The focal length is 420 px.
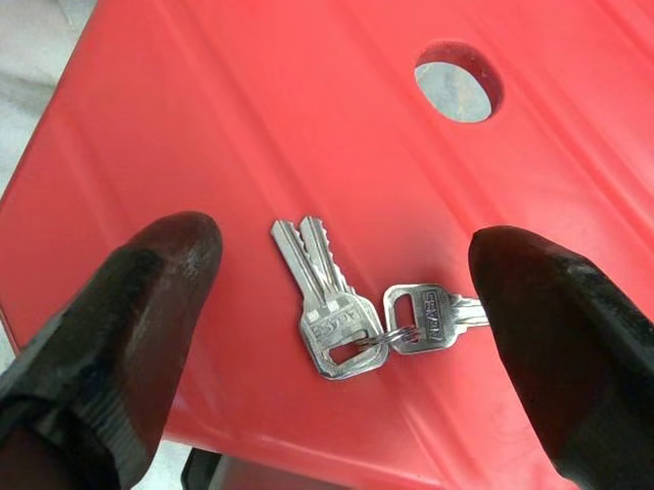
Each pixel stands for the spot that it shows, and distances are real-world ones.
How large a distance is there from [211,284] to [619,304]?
74 mm

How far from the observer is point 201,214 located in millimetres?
95

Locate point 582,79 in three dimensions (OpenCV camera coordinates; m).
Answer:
(0.090, -0.057, 0.141)

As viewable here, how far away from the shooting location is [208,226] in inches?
3.63

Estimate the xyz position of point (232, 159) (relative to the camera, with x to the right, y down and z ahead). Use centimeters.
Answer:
(-2.7, -2.4, 12.0)

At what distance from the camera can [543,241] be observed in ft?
0.269

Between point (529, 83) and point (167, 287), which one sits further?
point (529, 83)

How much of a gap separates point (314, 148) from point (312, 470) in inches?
3.39

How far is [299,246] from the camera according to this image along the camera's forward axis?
0.111 metres

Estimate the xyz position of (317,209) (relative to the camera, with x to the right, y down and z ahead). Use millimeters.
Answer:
(-2, -9, 117)

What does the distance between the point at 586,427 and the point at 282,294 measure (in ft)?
0.231

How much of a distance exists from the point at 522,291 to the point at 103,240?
10.0 centimetres

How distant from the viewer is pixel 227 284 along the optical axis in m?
0.108

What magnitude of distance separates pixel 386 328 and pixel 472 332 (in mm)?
23

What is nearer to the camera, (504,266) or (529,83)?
(504,266)

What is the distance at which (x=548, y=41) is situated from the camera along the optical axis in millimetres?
146

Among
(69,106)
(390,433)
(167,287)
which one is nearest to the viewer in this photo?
(167,287)

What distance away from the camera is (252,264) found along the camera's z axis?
0.363 feet

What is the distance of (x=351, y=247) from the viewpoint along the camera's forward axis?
11.4cm

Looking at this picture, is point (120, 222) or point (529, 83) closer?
point (120, 222)

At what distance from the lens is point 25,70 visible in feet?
2.083

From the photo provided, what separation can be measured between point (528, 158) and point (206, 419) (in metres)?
0.119

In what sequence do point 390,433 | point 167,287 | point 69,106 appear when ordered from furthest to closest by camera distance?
point 69,106, point 390,433, point 167,287
